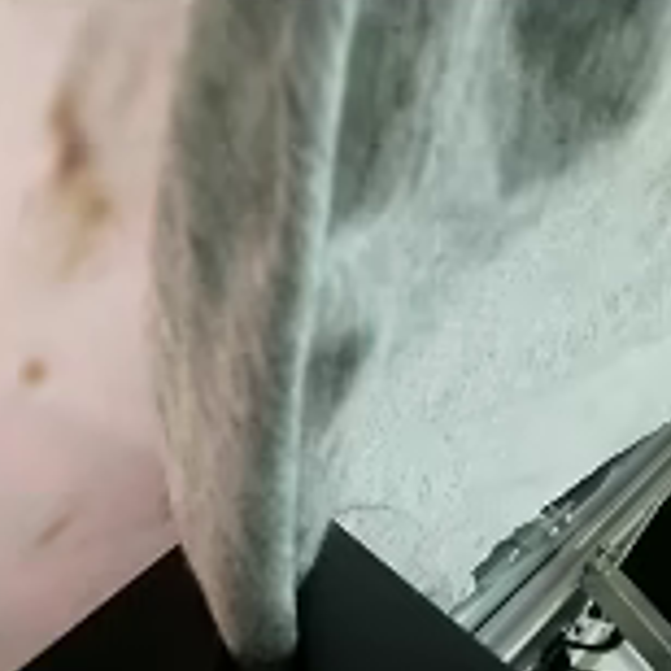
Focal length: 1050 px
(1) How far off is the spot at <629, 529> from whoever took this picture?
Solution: about 65.9 centimeters
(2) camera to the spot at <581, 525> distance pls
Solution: about 62.8 centimeters
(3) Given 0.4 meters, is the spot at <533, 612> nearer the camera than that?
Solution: no
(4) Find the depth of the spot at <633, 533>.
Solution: about 67.6 centimeters
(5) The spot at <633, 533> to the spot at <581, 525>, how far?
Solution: about 6.7 centimeters
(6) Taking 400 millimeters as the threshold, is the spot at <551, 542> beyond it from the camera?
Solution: yes
